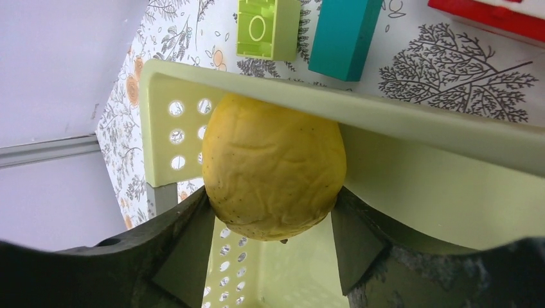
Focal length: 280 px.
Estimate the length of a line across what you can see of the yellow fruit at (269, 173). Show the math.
True size ≈ 5.9 cm
Edges: (202, 154), (337, 192)
Apparent size = sqrt((337 - 202)^2 + (192 - 154)^2) = 140 px
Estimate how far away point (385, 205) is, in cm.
14.2
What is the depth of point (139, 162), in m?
0.39
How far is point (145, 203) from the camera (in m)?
0.41
